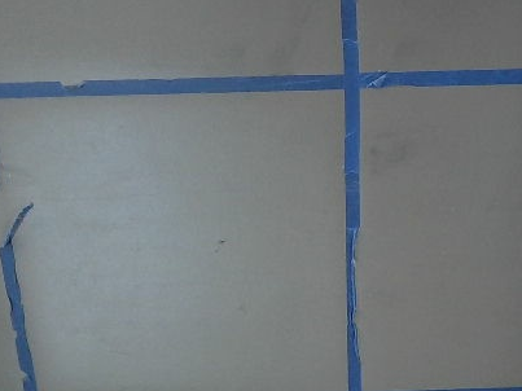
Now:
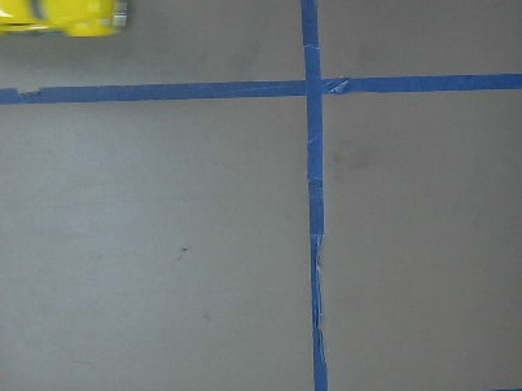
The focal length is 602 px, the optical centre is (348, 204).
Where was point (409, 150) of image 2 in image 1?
[446, 145]
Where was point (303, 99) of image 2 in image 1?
[341, 92]
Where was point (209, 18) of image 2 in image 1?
[249, 13]
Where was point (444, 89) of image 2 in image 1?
[483, 84]
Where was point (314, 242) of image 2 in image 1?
[349, 236]
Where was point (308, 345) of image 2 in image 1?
[343, 338]
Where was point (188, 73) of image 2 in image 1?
[228, 67]
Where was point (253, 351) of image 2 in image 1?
[287, 344]
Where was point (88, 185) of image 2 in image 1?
[129, 178]
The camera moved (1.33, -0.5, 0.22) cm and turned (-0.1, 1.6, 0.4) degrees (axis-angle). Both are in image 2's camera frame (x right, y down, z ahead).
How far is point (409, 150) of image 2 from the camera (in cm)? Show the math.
Same point in image 1: (446, 145)
Lens distortion: small
Without the rotation = (446, 145) rotated by (0.1, -1.6, -0.4) degrees = (428, 144)
Disparity in x = 428 - 409 = 19 px
Pixels from centre = 428 - 348 = 80 px
Depth = (focal length × move right - pixels from centre × move ahead) / disparity = (602 × 1.33 - 80 × 0.22) / 19 = (800.66 - 17.6) / 19 = 783.06 / 19 = 41.2 cm
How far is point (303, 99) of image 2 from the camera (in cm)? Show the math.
Same point in image 1: (341, 92)
Lens distortion: small
Without the rotation = (341, 92) rotated by (0.1, -1.6, -0.4) degrees = (323, 91)
Disparity in x = 323 - 303 = 20 px
Pixels from centre = 323 - 348 = -25 px
Depth = (focal length × move right - pixels from centre × move ahead) / disparity = (602 × 1.33 - (-25) × 0.22) / 20 = (800.66 - (-5.5)) / 20 = 806.16 / 20 = 40.3 cm
